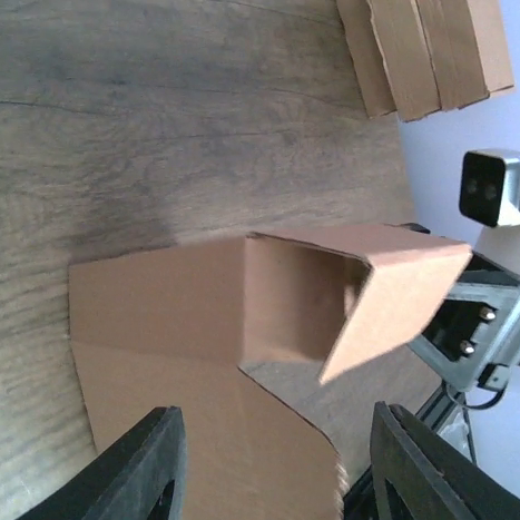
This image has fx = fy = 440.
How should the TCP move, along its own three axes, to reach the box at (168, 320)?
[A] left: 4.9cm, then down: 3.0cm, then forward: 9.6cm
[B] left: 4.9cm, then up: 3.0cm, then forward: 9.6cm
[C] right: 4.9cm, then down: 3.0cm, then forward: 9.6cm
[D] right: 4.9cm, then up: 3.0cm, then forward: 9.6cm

A

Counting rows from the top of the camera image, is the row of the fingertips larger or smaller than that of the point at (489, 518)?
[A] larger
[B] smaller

B

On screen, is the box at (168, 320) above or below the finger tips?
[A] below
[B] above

B

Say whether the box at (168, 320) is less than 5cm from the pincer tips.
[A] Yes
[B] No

B

